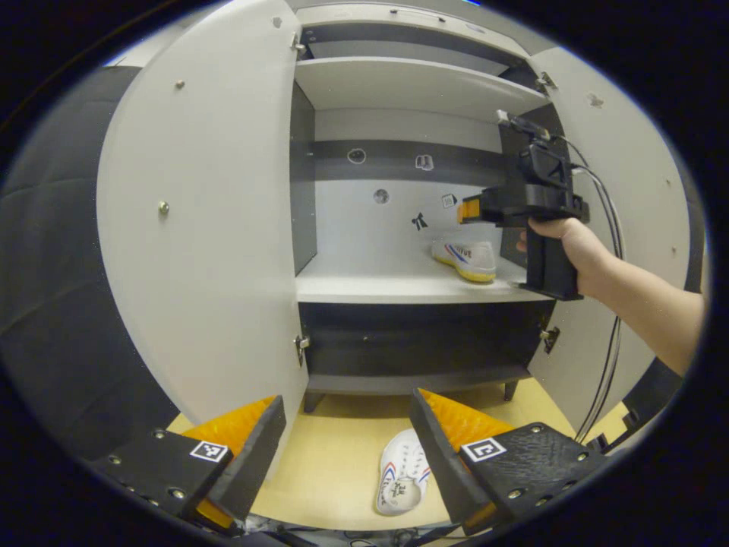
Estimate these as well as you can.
Check which of the spot at pixel (301, 175) and the spot at pixel (438, 158) is farther from the camera.
=> the spot at pixel (438, 158)
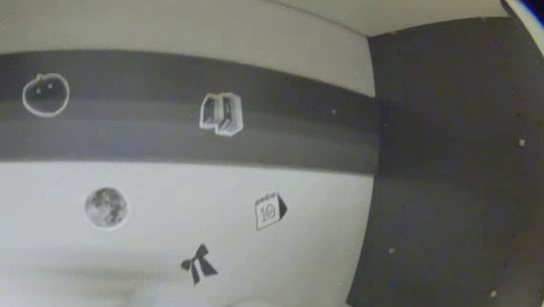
Check which of the spot at pixel (350, 258) and the spot at pixel (112, 179) is farther from the camera.
=> the spot at pixel (350, 258)
